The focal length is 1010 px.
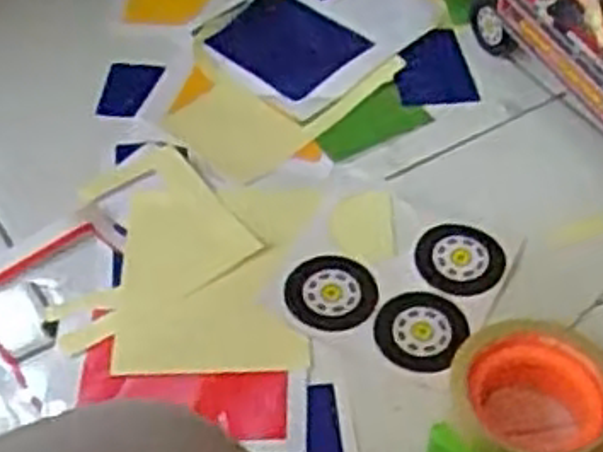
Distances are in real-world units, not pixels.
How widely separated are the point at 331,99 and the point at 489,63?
13.3 centimetres

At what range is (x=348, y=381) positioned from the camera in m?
0.593

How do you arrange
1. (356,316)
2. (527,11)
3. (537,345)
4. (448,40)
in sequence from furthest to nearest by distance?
(448,40), (527,11), (356,316), (537,345)

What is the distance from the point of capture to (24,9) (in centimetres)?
81.8

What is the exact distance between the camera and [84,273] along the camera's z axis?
2.088 ft

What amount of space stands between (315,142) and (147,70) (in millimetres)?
155

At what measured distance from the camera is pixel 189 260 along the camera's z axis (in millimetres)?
641

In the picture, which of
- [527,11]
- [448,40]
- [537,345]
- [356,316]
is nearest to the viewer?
[537,345]

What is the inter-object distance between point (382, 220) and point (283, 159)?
96mm

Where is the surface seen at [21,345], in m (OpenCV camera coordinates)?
(-0.166, 0.071, 0.608)

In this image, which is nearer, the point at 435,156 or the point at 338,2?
the point at 435,156

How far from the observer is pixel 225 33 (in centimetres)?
78.1

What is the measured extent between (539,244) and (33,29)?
1.397ft

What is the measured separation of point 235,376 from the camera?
0.592 metres

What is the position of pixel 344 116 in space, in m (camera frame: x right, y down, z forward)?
(0.032, -0.081, 0.741)

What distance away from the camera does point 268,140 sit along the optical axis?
73.0 centimetres

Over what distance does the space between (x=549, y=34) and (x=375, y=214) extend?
0.187 m

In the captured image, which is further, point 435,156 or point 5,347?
point 435,156

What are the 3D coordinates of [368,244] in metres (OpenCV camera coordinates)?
(0.044, 0.012, 0.649)

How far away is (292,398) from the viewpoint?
586 mm

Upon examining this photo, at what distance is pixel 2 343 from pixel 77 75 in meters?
0.231

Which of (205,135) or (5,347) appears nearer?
(5,347)

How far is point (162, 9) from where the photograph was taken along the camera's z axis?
2.572 ft
